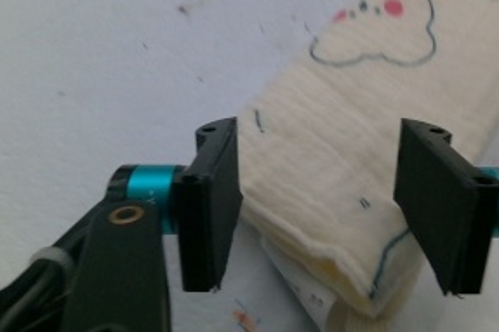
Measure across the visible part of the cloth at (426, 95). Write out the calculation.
Physical size ≈ 7.3 cm
Edges: (322, 34), (490, 133)
Size in pixels = √((490 - 322)² + (133 - 34)²) = 195 px
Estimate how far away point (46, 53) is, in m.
0.16
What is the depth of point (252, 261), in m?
0.11
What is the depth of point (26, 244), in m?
0.12
